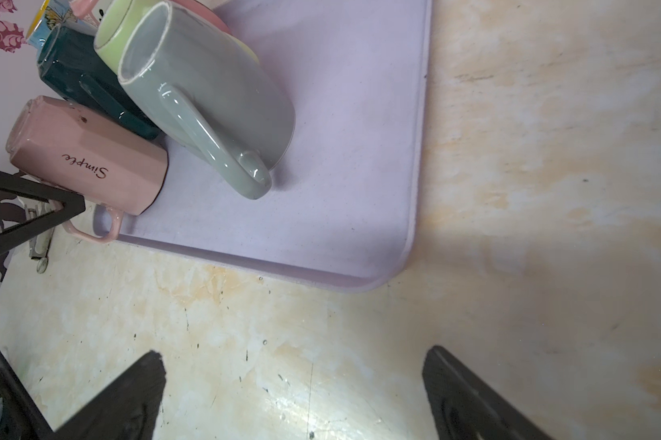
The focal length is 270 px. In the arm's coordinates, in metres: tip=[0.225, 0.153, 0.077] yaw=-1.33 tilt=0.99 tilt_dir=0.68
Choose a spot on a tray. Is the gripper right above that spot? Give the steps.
Tray: at (337, 39)
Going straight down, the gripper lands at: (363, 354)
Error right in the image ~ 0.004 m
Error up in the image ~ 0.214 m
Image right, in the arm's axes = (cos(yaw), sin(yaw)) = (cos(-1.33), sin(-1.33)) = (0.238, -0.971)
Image up, in the arm's axes = (-sin(yaw), cos(yaw)) = (0.971, 0.238)
Move = error right * image right + error up * image up = 0.004 * (0.238, -0.971) + 0.214 * (0.971, 0.238) = (0.209, 0.047) m
Target = tip + move = (0.225, 0.153) + (0.209, 0.047) = (0.434, 0.200) m
Distance to move = sqrt(0.209**2 + 0.047**2) = 0.214 m
Lined up (within 0.02 m)? 0.214 >= 0.02, so no
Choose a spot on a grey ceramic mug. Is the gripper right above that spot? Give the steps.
Grey ceramic mug: at (193, 81)
Going straight down, the gripper lands at: (363, 354)
Error right in the image ~ -0.054 m
Error up in the image ~ 0.132 m
Image right, in the arm's axes = (cos(yaw), sin(yaw)) = (cos(-1.33), sin(-1.33)) = (0.238, -0.971)
Image up, in the arm's axes = (-sin(yaw), cos(yaw)) = (0.971, 0.238)
Move = error right * image right + error up * image up = -0.054 * (0.238, -0.971) + 0.132 * (0.971, 0.238) = (0.115, 0.084) m
Target = tip + move = (0.225, 0.153) + (0.115, 0.084) = (0.340, 0.237) m
Distance to move = sqrt(0.115**2 + 0.084**2) = 0.142 m
Lined up (within 0.02 m)? 0.142 >= 0.02, so no
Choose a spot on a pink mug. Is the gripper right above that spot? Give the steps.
Pink mug: at (67, 146)
Going straight down, the gripper lands at: (363, 354)
Error right in the image ~ -0.218 m
Error up in the image ~ 0.148 m
Image right, in the arm's axes = (cos(yaw), sin(yaw)) = (cos(-1.33), sin(-1.33)) = (0.238, -0.971)
Image up, in the arm's axes = (-sin(yaw), cos(yaw)) = (0.971, 0.238)
Move = error right * image right + error up * image up = -0.218 * (0.238, -0.971) + 0.148 * (0.971, 0.238) = (0.092, 0.247) m
Target = tip + move = (0.225, 0.153) + (0.092, 0.247) = (0.317, 0.400) m
Distance to move = sqrt(0.092**2 + 0.247**2) = 0.264 m
Lined up (within 0.02 m)? 0.264 >= 0.02, so no
